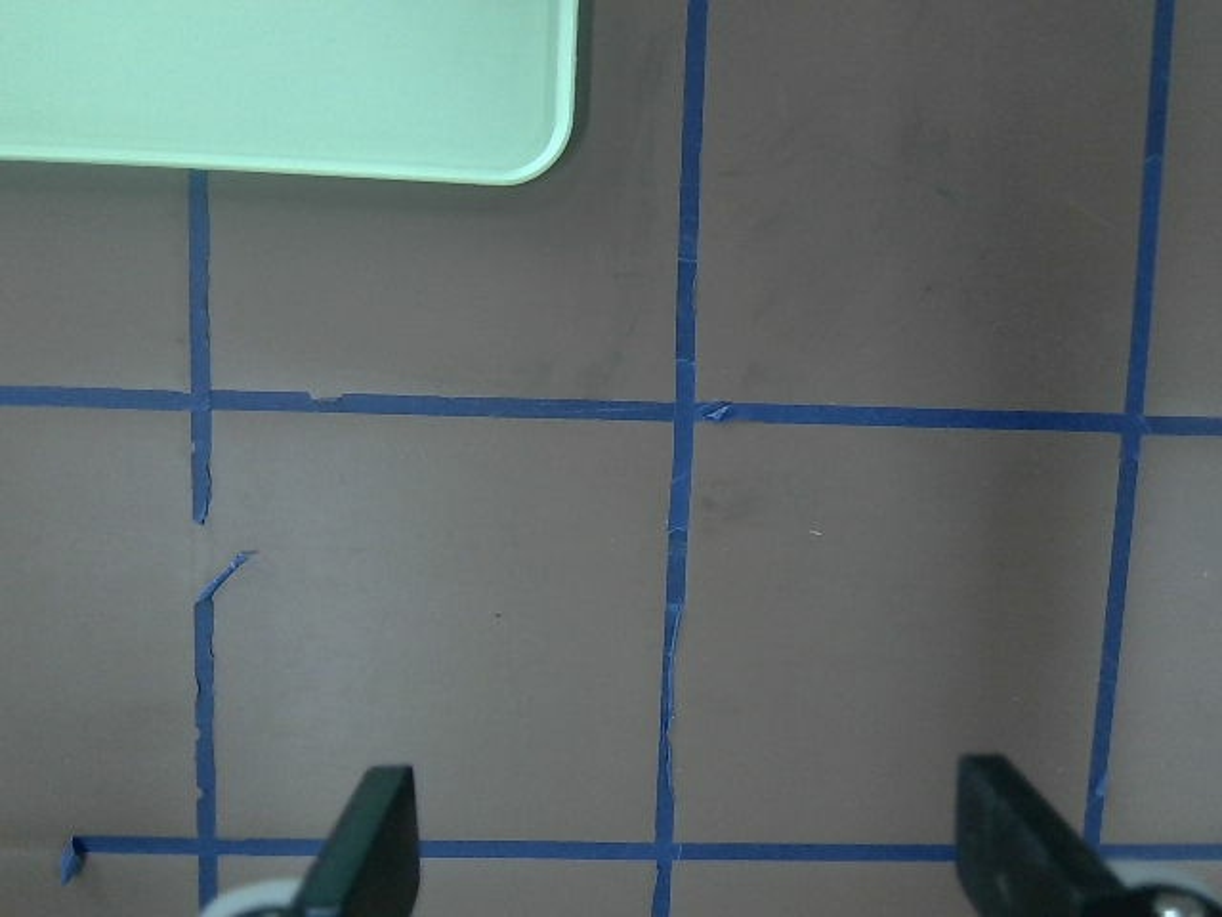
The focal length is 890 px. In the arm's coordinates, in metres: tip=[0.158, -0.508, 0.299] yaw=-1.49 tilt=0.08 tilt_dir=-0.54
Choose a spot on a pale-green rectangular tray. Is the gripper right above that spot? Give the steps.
Pale-green rectangular tray: pixel (430, 90)
Where the gripper would land: (618, 548)
Gap right in the image ≈ -0.087 m
Gap up in the image ≈ 0.228 m
Image right, in the arm's axes = (cos(yaw), sin(yaw)) = (cos(-1.49), sin(-1.49)) = (0.081, -0.997)
Image up, in the arm's axes = (-sin(yaw), cos(yaw)) = (0.997, 0.081)
Move = gap right × image right + gap up × image up = -0.087 × (0.081, -0.997) + 0.228 × (0.997, 0.081) = (0.220, 0.105) m
Goal = tip + move = (0.158, -0.508) + (0.220, 0.105) = (0.378, -0.403) m
Length of the move = √(0.220² + 0.105²) = 0.244 m
Lined up (within 0.02 m)? 0.244 ≥ 0.02, so no
